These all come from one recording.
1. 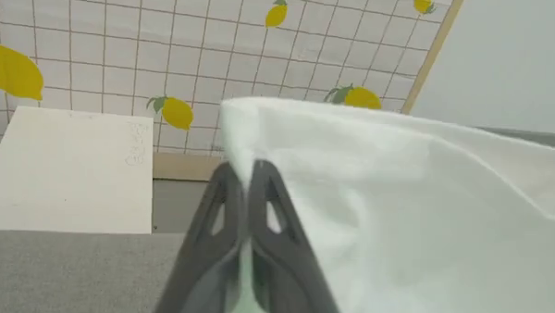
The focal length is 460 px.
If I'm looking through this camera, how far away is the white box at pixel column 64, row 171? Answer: About 62.7 centimetres
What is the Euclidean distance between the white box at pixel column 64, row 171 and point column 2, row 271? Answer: About 41.3 centimetres
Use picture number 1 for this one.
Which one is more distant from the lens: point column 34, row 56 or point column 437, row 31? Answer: Point column 437, row 31
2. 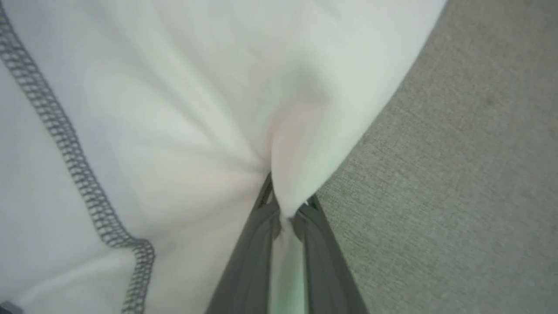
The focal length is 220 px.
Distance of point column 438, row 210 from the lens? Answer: About 10.6 centimetres
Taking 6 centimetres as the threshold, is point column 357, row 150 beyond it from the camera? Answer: Yes
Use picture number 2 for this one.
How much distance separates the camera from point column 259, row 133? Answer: About 9.8 centimetres
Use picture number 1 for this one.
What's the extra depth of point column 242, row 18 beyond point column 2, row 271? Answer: About 46.0 centimetres
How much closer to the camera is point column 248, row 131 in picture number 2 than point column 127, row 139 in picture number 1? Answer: 62.0 centimetres
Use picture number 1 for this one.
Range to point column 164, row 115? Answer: About 78.2 centimetres
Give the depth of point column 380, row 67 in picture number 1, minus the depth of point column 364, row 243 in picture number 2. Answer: 71.2 centimetres
